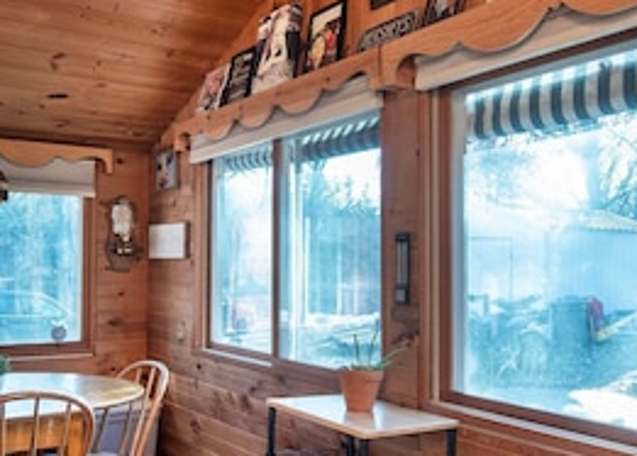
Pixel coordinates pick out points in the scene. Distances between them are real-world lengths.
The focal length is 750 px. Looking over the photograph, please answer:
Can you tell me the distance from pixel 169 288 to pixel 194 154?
921 millimetres

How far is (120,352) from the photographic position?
190 inches

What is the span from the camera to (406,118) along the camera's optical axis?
2.83m

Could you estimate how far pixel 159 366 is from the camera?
12.4 feet

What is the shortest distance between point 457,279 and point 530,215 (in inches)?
14.2

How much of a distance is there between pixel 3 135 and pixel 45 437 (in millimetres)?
2228

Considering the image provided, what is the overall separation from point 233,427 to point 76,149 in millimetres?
2028

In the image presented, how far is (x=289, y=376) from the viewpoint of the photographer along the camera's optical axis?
3.45m

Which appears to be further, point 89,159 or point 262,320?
point 89,159

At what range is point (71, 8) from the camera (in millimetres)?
3662

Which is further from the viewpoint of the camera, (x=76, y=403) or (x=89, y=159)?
(x=89, y=159)

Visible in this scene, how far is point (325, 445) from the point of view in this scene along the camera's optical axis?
3.14 m

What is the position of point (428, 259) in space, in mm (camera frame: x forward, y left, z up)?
(2709, -394, -116)

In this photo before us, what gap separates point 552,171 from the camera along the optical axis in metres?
2.43

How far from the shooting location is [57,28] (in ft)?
12.3

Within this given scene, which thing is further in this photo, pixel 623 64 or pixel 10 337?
pixel 10 337

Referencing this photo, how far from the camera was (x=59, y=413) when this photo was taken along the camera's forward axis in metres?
2.89

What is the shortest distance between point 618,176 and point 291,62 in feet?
5.75

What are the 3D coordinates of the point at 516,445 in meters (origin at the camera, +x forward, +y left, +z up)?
(2.32, -0.61, -0.67)

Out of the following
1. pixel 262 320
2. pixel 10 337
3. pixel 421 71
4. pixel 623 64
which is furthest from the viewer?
pixel 10 337

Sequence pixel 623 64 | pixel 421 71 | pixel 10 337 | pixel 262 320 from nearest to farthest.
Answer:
pixel 623 64 → pixel 421 71 → pixel 262 320 → pixel 10 337

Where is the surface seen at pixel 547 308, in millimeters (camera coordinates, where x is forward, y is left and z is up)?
(2404, -731, -259)

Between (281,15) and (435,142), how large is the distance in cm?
127
